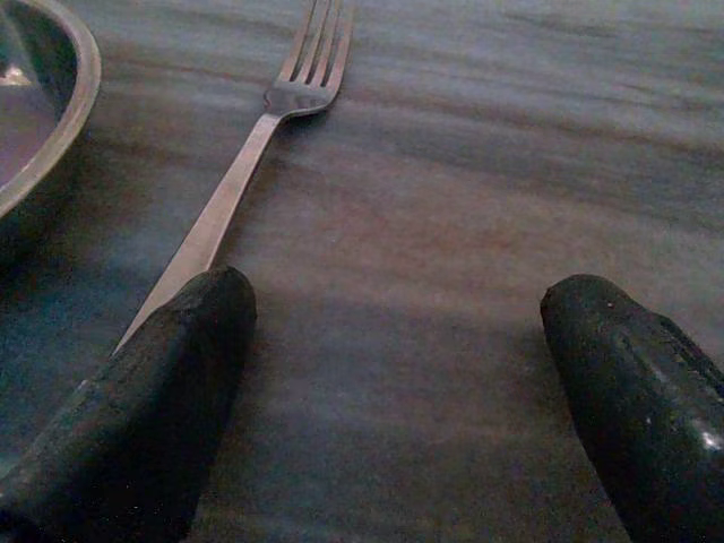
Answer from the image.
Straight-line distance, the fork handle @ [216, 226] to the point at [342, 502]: 6.7 cm.
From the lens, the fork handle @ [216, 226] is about 11.1 cm away.
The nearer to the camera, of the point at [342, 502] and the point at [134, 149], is the point at [342, 502].
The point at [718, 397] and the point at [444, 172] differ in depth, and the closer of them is the point at [718, 397].
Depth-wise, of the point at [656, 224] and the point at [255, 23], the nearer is the point at [656, 224].
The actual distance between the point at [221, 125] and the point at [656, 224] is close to 12.7 cm.
